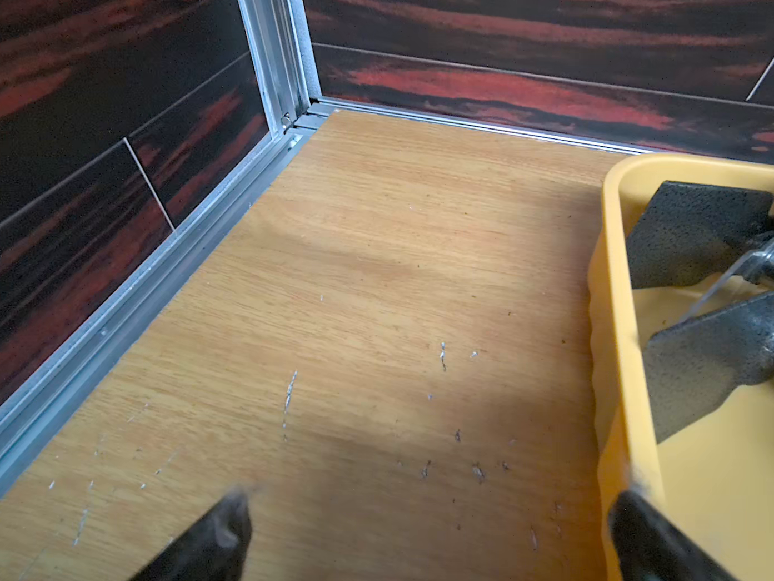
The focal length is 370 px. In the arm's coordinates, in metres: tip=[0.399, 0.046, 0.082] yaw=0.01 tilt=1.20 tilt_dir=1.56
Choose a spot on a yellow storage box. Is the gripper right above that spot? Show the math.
Yellow storage box: at (610, 308)
Spot straight below the gripper: (413, 565)
Gap right in the picture ≈ 0.083 m
Gap up in the picture ≈ 0.080 m
Picture right, in the arm's axes = (cos(yaw), sin(yaw)) = (cos(0.01), sin(0.01)) = (1.000, 0.010)
Picture up, in the arm's axes = (-sin(yaw), cos(yaw)) = (-0.010, 1.000)
Move = gap right * picture right + gap up * picture up = 0.083 * (1.000, 0.010) + 0.080 * (-0.010, 1.000) = (0.082, 0.081) m
Target = tip + move = (0.399, 0.046) + (0.082, 0.081) = (0.481, 0.127) m
Distance to move = sqrt(0.082^2 + 0.081^2) = 0.115 m
Lined up (within 0.02 m)? 0.115 >= 0.02, so no
